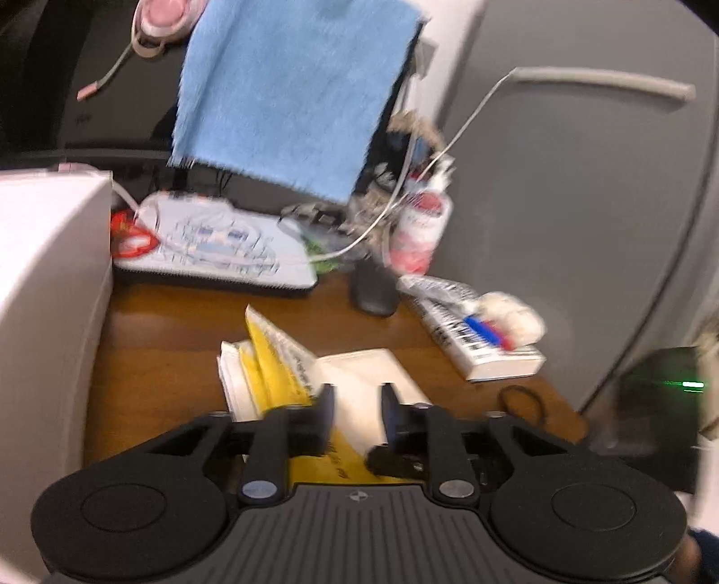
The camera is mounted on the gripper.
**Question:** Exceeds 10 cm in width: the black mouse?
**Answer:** No

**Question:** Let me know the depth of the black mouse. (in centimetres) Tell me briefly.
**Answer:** The camera sees the black mouse at a depth of 40.7 cm.

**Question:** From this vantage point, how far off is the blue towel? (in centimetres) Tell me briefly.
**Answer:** The blue towel appears at a camera distance of 38.0 cm.

